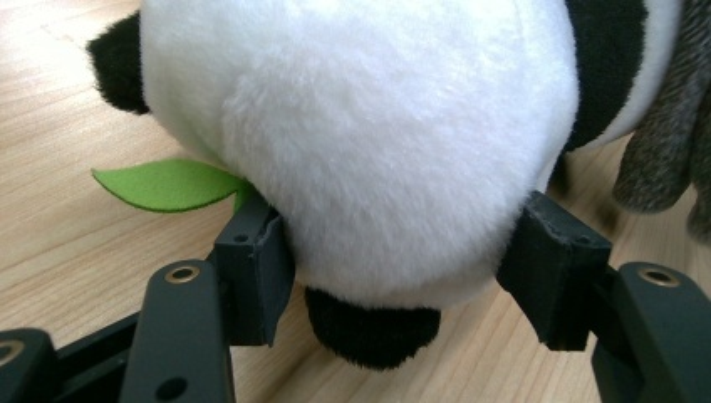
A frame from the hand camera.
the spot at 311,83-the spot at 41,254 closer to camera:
spot at 311,83
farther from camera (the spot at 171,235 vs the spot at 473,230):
spot at 171,235
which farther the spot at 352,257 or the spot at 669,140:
spot at 669,140
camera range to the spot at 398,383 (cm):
12.6
